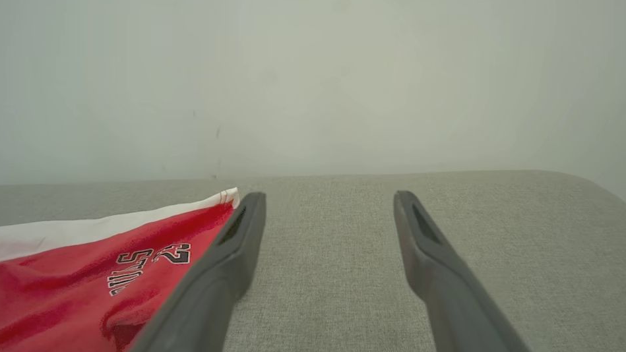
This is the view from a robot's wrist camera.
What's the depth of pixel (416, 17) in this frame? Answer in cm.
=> 43.1 cm
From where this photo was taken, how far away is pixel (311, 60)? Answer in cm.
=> 47.6 cm
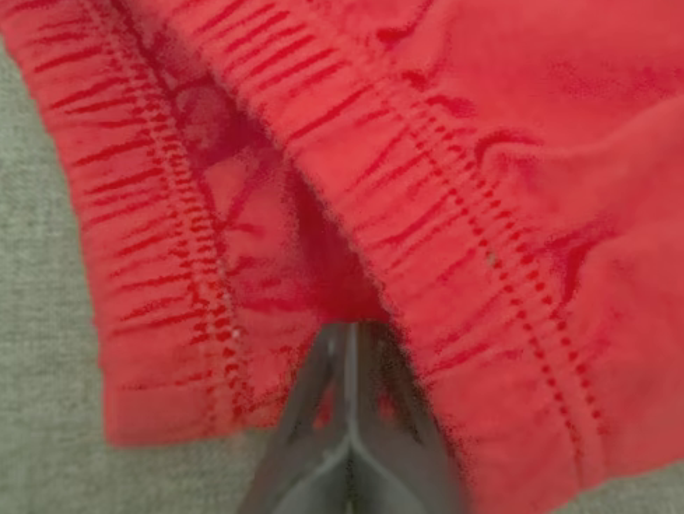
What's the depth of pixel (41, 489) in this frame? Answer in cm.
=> 9.4 cm
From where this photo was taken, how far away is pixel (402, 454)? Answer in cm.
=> 7.5 cm
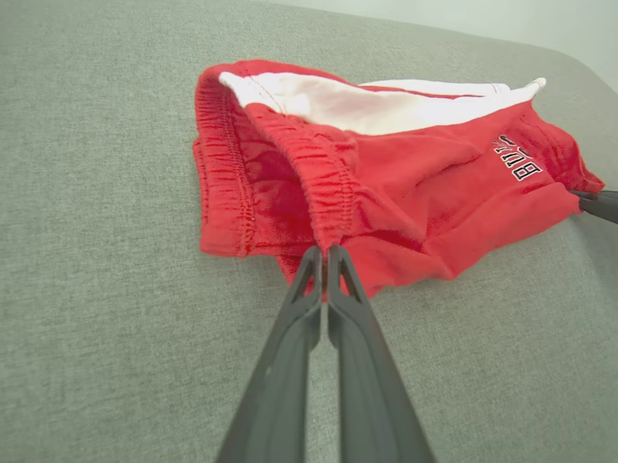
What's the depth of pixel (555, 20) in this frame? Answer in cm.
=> 62.4 cm
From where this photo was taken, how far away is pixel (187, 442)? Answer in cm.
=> 12.7 cm
